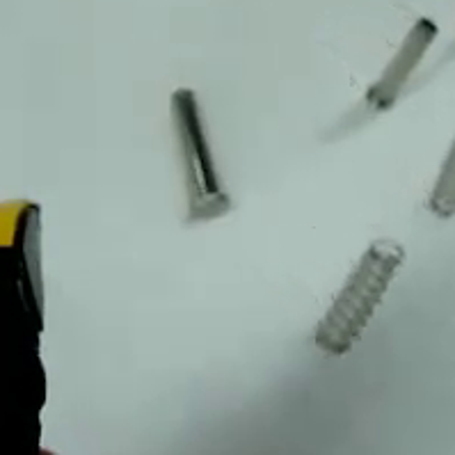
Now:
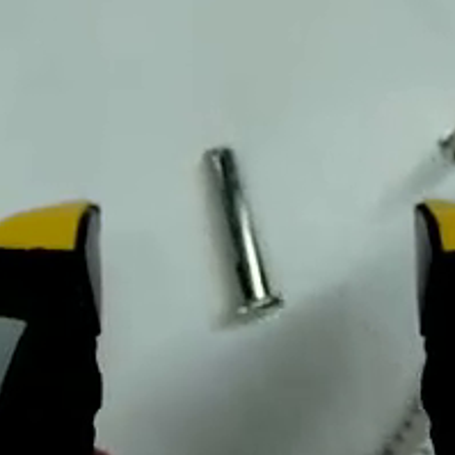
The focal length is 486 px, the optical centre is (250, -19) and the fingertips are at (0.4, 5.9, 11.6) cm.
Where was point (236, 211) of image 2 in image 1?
[196, 133]
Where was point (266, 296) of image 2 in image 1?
[218, 194]
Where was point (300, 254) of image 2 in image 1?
[248, 169]
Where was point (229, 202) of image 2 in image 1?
[191, 130]
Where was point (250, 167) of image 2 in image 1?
[209, 103]
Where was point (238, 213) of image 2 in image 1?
[198, 135]
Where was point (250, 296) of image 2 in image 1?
[206, 193]
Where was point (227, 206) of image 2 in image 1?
[189, 133]
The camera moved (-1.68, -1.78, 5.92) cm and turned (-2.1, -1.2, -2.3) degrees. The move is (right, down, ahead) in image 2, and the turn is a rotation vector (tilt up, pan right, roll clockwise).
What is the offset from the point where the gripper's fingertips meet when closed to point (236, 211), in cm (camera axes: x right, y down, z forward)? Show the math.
In image 1: (196, 133)
Lens distortion: too large to triangulate
Depth by eye ≈ 14.5 cm
Right of the camera ≈ -0.4 cm
Down from the camera ≈ 7.4 cm
From the fingertips = (right, down, depth) - fingertips = (-0.4, 7.4, 14.5) - (0.4, 5.9, 11.6) = (-0.8, 1.5, 2.9) cm
Would the fingertips close on that exact spot? no
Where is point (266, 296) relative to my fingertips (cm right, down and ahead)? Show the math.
In image 1: (218, 194)
Lens distortion: too large to triangulate
Depth by eye ≈ 12.7 cm
Right of the camera ≈ 0.5 cm
Down from the camera ≈ 9.7 cm
From the fingertips = (right, down, depth) - fingertips = (0.5, 9.7, 12.7) - (0.4, 5.9, 11.6) = (0.1, 3.8, 1.1) cm
Would the fingertips close on that exact spot? no
